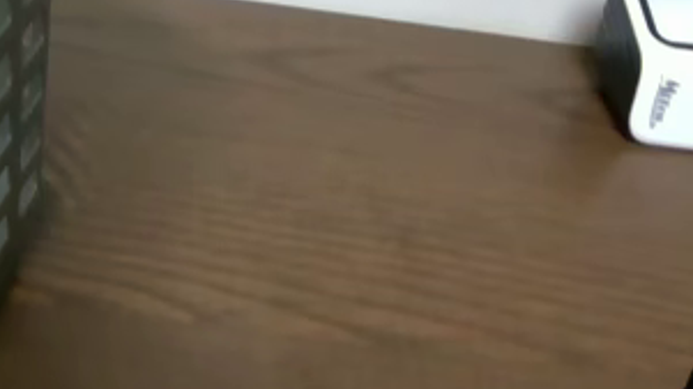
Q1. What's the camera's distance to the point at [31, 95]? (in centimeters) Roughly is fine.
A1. 30 centimeters

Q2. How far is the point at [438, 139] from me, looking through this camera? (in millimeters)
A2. 467 millimeters

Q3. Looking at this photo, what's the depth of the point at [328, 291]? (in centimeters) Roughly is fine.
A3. 35 centimeters

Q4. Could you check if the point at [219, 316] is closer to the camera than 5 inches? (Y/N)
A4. N

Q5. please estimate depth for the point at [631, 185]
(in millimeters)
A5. 455 millimeters

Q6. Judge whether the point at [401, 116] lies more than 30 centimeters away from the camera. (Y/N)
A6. Y

